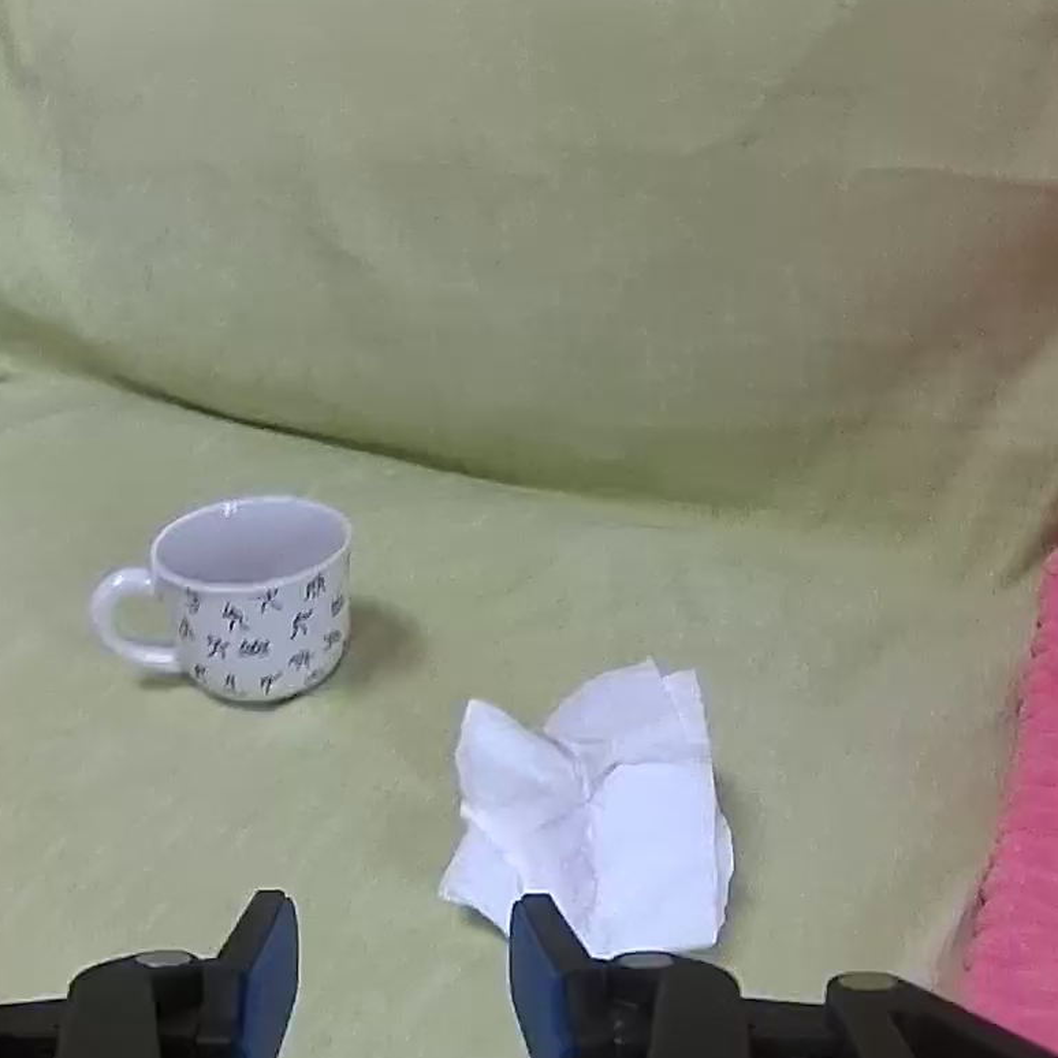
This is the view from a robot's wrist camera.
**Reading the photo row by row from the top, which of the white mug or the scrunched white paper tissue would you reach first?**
the white mug

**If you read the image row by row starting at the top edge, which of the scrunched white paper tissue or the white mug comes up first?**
the white mug

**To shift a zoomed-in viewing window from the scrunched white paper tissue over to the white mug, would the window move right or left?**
left

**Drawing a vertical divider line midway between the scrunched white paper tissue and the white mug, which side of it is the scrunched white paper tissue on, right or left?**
right

